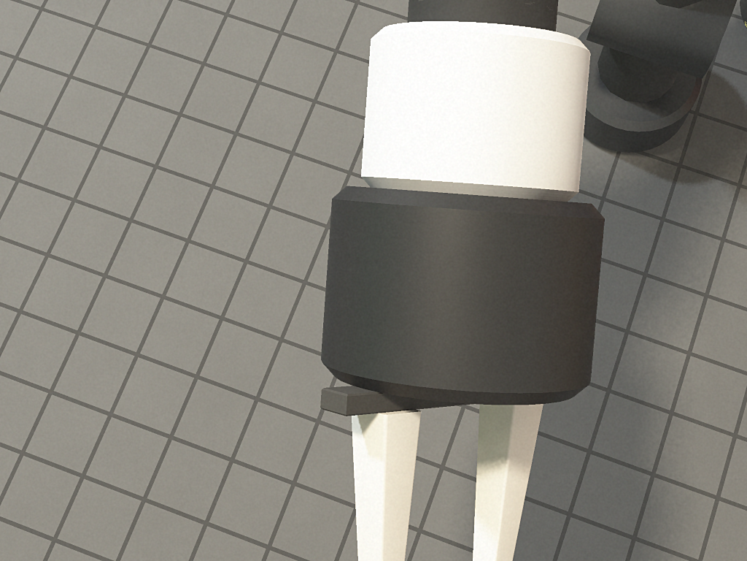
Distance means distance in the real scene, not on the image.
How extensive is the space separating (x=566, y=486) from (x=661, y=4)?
24.5 cm

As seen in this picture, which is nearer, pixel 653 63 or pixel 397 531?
pixel 397 531

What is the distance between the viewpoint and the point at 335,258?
33.8 centimetres

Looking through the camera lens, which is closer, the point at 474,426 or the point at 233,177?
the point at 474,426

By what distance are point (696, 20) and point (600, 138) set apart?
11.2 cm

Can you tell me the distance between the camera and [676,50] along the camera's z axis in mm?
578

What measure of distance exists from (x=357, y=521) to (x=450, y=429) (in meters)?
0.290

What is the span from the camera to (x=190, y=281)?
0.652m

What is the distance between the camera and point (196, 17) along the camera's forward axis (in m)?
0.703

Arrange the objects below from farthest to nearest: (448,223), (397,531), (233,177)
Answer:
(233,177) → (397,531) → (448,223)

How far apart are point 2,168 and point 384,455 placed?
1.373ft

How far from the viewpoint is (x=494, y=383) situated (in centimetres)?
31.5

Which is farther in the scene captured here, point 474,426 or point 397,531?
point 474,426

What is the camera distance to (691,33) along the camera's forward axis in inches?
22.42

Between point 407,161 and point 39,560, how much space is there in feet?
1.231

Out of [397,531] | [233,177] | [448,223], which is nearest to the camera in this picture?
[448,223]

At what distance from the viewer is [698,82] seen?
0.654 metres

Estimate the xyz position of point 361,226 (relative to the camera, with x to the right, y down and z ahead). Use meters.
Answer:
(-0.003, -0.015, 0.325)

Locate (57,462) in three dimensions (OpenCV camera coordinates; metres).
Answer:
(-0.163, 0.094, 0.621)

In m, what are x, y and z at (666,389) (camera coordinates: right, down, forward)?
(0.155, 0.058, 0.634)

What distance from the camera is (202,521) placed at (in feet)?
2.007

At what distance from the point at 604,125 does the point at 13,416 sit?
0.351m

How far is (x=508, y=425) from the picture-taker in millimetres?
364
